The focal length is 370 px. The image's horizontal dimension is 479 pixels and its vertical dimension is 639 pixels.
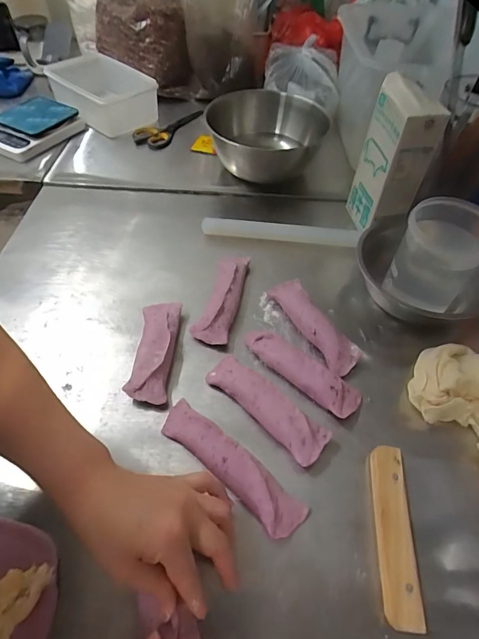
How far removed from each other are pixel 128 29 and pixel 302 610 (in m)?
1.033

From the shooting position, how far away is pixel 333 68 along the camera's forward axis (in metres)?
0.794

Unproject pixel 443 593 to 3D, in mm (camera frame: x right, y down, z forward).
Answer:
(205, 274, 375)

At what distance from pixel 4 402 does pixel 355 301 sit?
0.428m

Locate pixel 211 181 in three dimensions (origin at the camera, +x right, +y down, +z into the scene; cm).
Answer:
(-5.2, -25.5, 69.3)

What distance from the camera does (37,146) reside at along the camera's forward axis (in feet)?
2.394

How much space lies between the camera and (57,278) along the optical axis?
548 mm

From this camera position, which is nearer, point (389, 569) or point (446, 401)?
point (389, 569)

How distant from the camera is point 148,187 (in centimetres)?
69.2

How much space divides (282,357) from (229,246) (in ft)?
0.819

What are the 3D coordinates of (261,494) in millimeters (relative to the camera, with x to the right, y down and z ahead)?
(21, 166, 354)

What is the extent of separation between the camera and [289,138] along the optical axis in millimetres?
719

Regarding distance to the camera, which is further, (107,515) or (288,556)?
(288,556)

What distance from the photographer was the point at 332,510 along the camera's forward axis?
370mm

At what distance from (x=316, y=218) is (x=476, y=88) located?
0.907ft

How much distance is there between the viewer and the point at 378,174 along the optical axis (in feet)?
1.732

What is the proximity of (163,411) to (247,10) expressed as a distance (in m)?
0.802

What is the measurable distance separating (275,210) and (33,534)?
57.2 cm

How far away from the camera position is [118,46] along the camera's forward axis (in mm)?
834

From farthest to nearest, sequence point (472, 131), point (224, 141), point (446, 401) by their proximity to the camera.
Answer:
1. point (224, 141)
2. point (472, 131)
3. point (446, 401)

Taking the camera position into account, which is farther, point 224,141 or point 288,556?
point 224,141

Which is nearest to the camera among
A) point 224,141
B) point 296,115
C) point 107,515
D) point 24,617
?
point 107,515

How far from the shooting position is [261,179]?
0.659 metres
